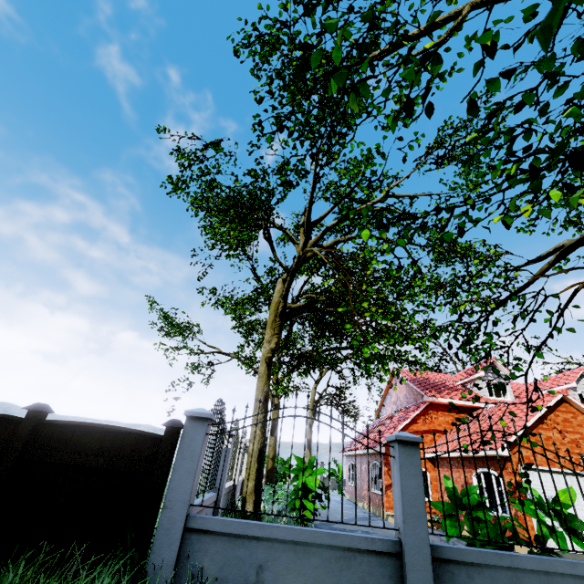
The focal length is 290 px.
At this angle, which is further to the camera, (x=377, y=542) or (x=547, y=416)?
(x=547, y=416)

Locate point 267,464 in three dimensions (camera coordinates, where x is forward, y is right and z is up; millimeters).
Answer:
(17656, -1462, -10401)

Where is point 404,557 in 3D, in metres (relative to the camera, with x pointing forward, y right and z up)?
(3.88, 1.50, -3.53)

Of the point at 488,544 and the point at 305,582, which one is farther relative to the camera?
the point at 488,544

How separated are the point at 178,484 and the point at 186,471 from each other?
188 mm

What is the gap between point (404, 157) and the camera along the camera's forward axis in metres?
5.62

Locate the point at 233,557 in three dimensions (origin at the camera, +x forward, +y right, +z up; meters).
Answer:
(3.85, -0.78, -3.51)

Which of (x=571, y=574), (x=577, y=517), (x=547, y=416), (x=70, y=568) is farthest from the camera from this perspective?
(x=547, y=416)

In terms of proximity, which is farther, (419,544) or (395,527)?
(395,527)

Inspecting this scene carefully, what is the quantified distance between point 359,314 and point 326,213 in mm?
4250

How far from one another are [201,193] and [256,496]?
398 inches

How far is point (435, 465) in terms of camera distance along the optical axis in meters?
16.4

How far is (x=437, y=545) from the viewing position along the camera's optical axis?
158 inches

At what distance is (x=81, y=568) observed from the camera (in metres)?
3.73

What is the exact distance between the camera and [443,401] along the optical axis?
58.0 feet

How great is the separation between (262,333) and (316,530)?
20.2m

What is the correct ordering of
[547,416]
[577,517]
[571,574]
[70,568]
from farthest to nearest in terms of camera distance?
1. [547,416]
2. [577,517]
3. [571,574]
4. [70,568]

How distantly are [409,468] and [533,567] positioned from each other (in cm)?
192

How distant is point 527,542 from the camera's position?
4754 mm

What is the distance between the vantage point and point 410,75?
3.00ft

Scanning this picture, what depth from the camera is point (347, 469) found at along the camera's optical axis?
2431cm

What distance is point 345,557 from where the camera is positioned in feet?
12.9

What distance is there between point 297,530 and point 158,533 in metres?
1.87
